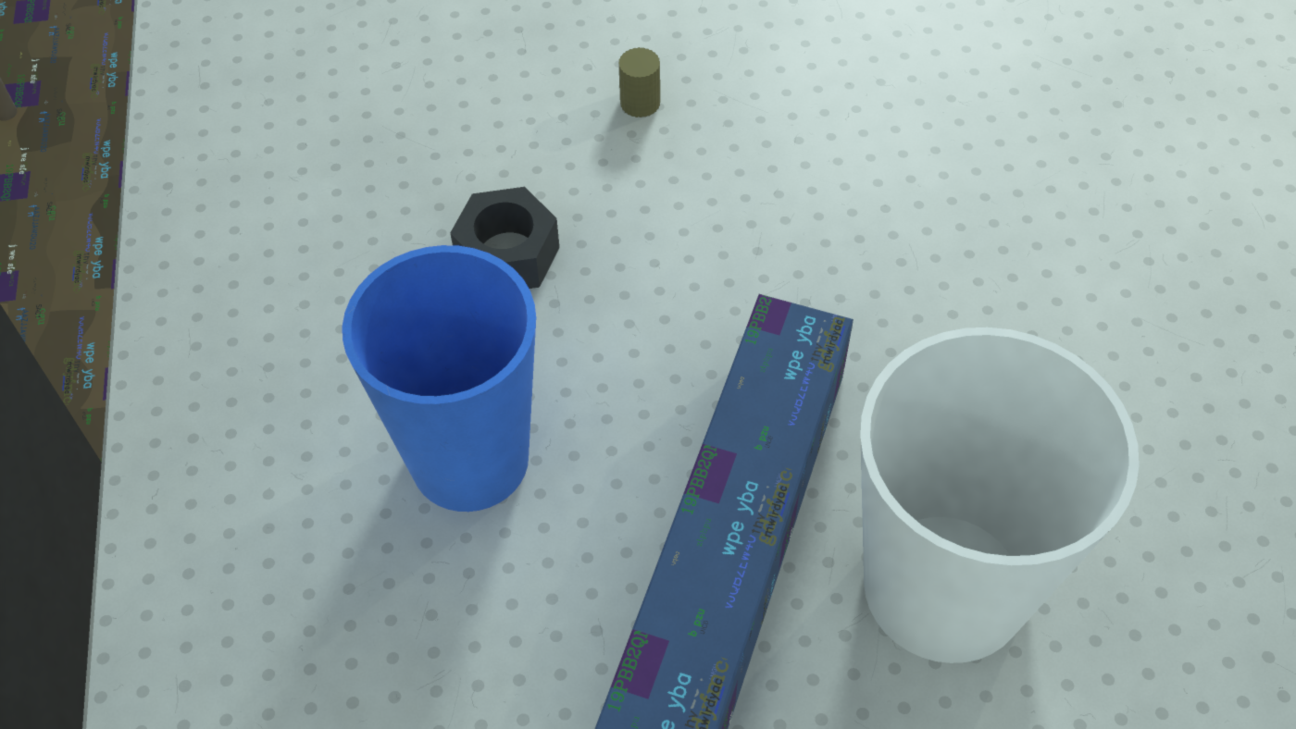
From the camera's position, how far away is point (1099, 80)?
2.248 feet

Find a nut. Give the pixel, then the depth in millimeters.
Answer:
[511,218], 632 millimeters

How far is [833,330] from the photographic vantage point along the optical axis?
55.9cm

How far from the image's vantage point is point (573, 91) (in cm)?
68.5

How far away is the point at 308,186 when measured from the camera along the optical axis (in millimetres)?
655

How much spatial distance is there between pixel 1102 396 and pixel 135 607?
1.143 ft

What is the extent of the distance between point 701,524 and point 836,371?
82mm

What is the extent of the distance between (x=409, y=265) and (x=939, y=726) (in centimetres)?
24.4

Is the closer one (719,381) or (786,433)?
(786,433)

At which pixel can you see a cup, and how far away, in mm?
(449, 349), 556 mm

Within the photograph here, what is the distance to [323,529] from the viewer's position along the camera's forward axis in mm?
562

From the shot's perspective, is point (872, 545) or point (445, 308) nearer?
point (872, 545)

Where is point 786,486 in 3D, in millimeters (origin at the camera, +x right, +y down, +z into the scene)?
(49, 43, 523)

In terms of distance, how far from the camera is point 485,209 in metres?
0.622

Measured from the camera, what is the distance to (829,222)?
25.24 inches

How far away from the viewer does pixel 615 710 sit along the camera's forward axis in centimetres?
47.9

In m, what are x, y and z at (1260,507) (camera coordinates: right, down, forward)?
(0.231, 0.054, 0.563)

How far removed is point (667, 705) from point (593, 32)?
0.351 meters

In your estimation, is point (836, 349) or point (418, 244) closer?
point (836, 349)
